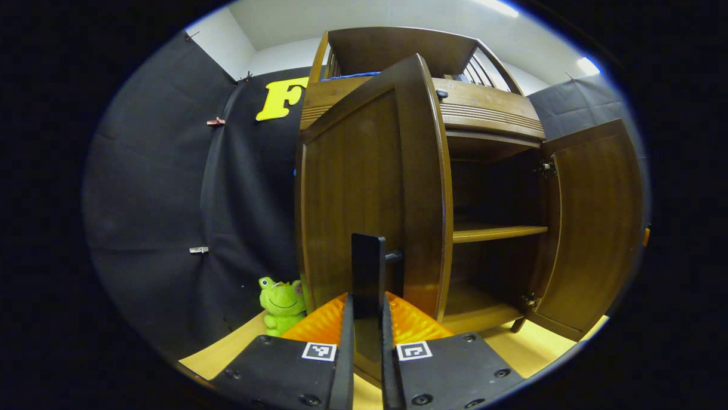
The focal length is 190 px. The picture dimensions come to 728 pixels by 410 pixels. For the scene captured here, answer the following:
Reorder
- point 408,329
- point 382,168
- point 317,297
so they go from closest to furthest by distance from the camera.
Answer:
point 408,329, point 382,168, point 317,297

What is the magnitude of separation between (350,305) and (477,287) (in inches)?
27.20

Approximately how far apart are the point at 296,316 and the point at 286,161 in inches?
27.78

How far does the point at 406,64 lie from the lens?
0.135 metres

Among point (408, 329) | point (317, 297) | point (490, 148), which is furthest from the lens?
point (490, 148)

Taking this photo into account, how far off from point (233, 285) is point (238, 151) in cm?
77.6

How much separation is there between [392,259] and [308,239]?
212mm

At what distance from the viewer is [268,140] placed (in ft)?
2.579

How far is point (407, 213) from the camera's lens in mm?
145

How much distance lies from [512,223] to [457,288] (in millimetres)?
350

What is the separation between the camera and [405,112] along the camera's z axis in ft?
0.474

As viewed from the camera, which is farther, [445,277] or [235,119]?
[235,119]

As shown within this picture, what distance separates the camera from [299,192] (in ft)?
1.090

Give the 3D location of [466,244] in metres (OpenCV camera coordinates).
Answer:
(0.403, 0.175, 0.661)

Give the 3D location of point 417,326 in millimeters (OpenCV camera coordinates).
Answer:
(29, 74, 80)

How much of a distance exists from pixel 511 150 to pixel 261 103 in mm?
1131

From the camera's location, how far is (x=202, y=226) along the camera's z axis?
66.3 cm

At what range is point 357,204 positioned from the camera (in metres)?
0.200

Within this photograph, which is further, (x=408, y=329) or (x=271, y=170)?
(x=271, y=170)

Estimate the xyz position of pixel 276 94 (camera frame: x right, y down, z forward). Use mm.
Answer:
(-476, -679, 796)

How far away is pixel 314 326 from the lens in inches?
3.33

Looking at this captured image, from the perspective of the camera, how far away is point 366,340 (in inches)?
4.07

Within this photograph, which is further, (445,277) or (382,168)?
(382,168)
